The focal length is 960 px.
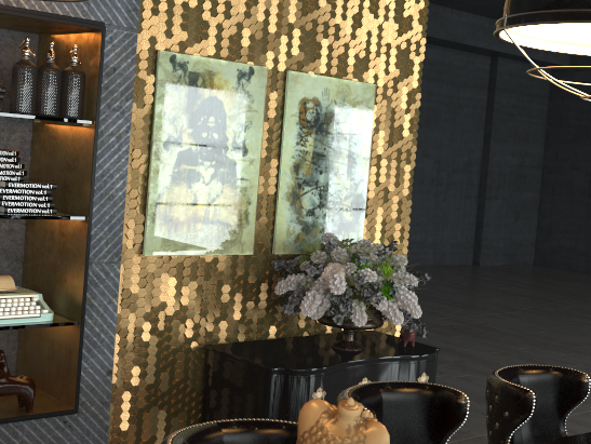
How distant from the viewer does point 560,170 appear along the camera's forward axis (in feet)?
58.7

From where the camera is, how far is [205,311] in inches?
213

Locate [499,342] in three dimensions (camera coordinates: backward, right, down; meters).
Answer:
(-9.99, 2.15, 1.27)

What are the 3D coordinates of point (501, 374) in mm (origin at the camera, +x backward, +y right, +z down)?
(-3501, 761, 562)

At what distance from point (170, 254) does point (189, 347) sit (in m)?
0.55

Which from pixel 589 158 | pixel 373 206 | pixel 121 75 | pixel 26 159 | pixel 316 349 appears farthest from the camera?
pixel 589 158

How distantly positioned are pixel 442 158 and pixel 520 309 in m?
4.75

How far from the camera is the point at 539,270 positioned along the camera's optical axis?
17360 mm

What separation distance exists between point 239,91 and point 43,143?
110 cm

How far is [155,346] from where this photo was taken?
522 cm

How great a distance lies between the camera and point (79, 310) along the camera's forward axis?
4576 millimetres

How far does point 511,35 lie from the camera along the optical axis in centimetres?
236

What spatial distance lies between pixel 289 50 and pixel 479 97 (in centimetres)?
1202

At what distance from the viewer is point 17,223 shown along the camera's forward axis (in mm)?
5005

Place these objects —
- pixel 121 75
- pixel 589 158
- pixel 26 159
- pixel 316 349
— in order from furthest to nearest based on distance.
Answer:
pixel 589 158 > pixel 316 349 > pixel 26 159 > pixel 121 75

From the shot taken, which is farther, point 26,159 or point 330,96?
point 330,96

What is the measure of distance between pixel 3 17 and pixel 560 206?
49.1 feet

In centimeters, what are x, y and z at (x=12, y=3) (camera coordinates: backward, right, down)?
(-425, -122, -95)

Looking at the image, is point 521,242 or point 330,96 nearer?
point 330,96

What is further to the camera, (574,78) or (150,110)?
(574,78)

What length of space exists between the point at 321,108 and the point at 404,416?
286cm

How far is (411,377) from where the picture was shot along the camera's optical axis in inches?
216

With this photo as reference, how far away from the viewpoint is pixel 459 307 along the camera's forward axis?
12239 mm
